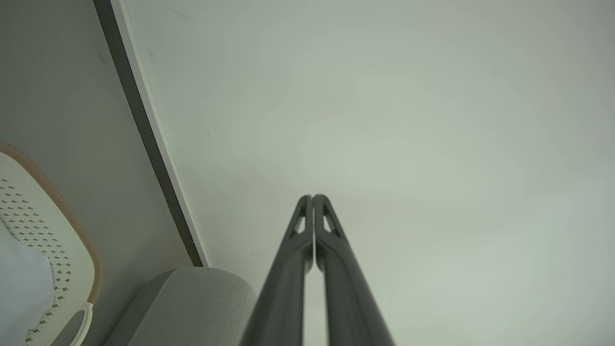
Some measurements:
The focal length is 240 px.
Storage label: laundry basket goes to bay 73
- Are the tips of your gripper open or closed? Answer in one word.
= Closed
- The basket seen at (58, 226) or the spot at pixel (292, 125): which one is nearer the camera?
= basket seen at (58, 226)
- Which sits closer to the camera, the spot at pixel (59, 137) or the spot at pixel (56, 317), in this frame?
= spot at pixel (56, 317)
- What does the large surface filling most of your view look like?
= It is a plain, pale, whitish surface.
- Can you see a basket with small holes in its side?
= Yes, there is a basket with small holes in its side.
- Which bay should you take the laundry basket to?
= The laundry basket should go to bay 73.
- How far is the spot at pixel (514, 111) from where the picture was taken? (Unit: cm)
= 57.5
